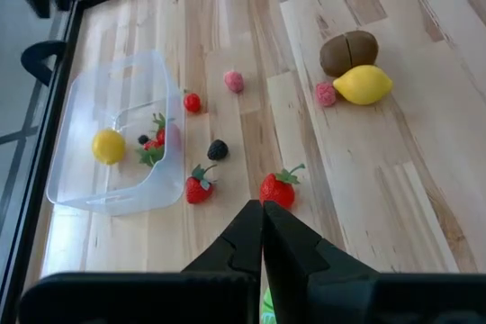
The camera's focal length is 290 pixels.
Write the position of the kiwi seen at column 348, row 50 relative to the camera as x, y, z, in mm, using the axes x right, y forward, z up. (123, 328, 129)
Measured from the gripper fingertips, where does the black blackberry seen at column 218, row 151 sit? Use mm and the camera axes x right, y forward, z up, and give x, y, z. (-36, 240, 35)
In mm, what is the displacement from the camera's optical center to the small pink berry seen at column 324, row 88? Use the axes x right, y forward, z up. (99, 341, 89)
